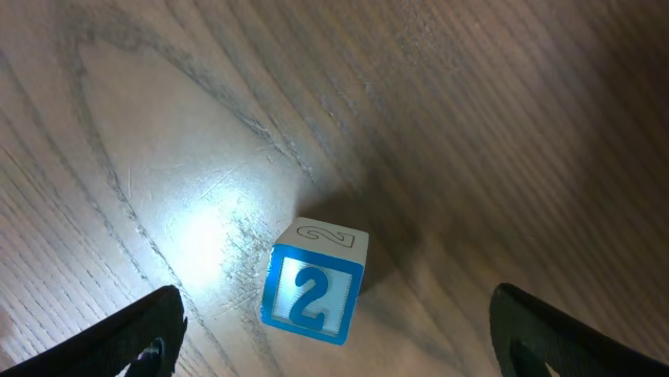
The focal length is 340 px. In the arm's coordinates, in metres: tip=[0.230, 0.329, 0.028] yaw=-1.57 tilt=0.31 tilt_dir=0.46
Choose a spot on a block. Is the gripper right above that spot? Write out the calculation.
Block: at (319, 250)
Going straight down, the gripper lands at: (335, 296)
Gap right in the image ≈ -0.006 m
Gap up in the image ≈ 0.014 m
Image right, in the arm's axes = (cos(yaw), sin(yaw)) = (cos(-1.57), sin(-1.57)) = (0.001, -1.000)
Image up, in the arm's axes = (-sin(yaw), cos(yaw)) = (1.000, 0.001)
Move = gap right × image right + gap up × image up = -0.006 × (0.001, -1.000) + 0.014 × (1.000, 0.001) = (0.014, 0.006) m
Goal = tip + move = (0.230, 0.329) + (0.014, 0.006) = (0.244, 0.335) m
Distance to move = √(0.014² + 0.006²) = 0.015 m
Lined up (within 0.02 m)? 0.015 < 0.02, so yes
